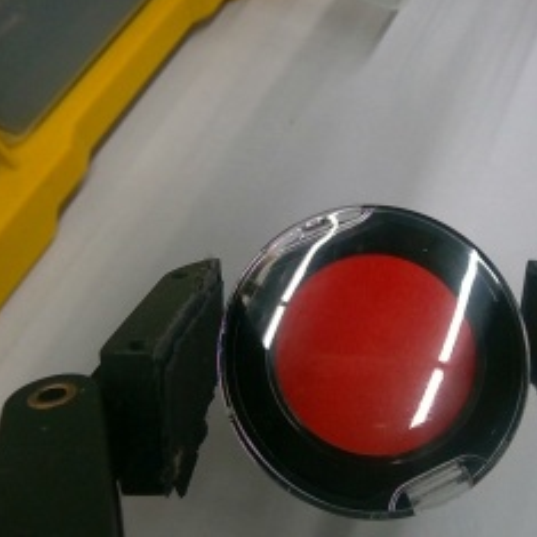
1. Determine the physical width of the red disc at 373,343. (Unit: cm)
About 3.4 centimetres across.
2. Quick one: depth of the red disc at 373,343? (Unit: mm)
85 millimetres.
